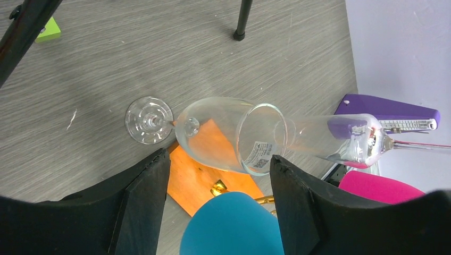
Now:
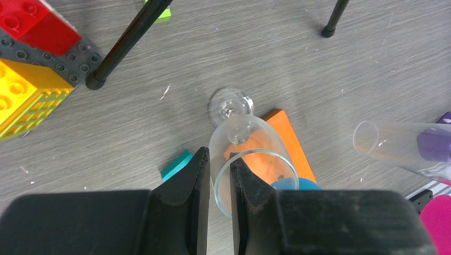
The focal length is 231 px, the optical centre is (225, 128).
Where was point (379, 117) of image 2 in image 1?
[296, 108]
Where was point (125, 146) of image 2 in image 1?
[29, 191]
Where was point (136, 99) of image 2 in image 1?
[34, 134]
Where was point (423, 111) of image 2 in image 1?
[329, 96]
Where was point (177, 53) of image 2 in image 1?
[79, 73]
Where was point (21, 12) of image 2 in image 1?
out of view
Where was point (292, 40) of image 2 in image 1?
[206, 46]
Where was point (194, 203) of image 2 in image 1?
on the gripper
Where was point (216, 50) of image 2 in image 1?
[126, 65]
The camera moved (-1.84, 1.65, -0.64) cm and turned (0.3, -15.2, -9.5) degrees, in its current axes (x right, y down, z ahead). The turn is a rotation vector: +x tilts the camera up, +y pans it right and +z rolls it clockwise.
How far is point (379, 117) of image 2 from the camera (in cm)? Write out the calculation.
In image 1: (296, 108)
Lens distortion: small
With the camera's turn undone = (296, 108) rotated by (-0.3, 15.2, 9.5) degrees = (373, 126)
Parallax in y = 126 - 117 = 9 px, too small to triangulate
Estimated depth ≈ 46.0 cm
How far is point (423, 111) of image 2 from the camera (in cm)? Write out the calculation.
In image 1: (329, 96)
Lens distortion: small
With the camera's turn undone = (329, 96) rotated by (-0.3, 15.2, 9.5) degrees = (420, 118)
Parallax in y = 118 - 111 = 7 px, too small to triangulate
Estimated depth ≈ 50.4 cm
